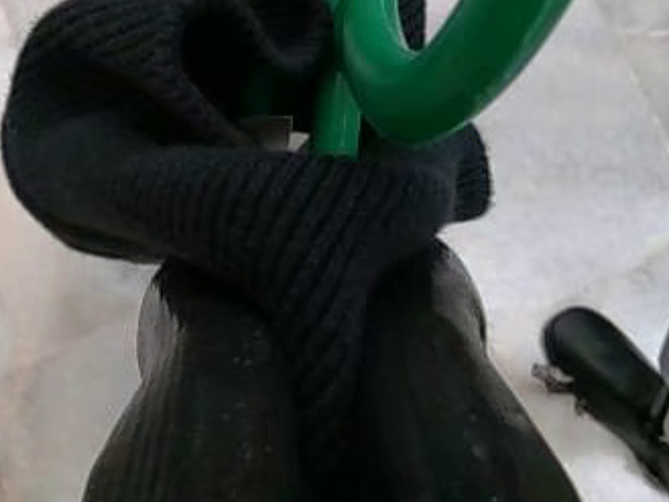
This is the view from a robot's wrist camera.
Depth to the spot at pixel (602, 275), please. [mm] Digits only.
784

Along the optical axis, what's the offset from the spot at pixel (37, 43) to the spot at pixel (556, 255) (mm)? Digits only.
704

Let me know the depth of the spot at pixel (228, 169). [mm] Digits only.
69

Looking at this photo, what's the depth of the spot at pixel (346, 133) (mm)? Digits only.
85

Estimate, in the real 3D scene, the distance from the spot at pixel (556, 255) to the spot at pixel (346, 133). [mm] Digits only.
733

Is the spot at pixel (279, 190) in excess of 140 mm from the lens? (Y/N)
N

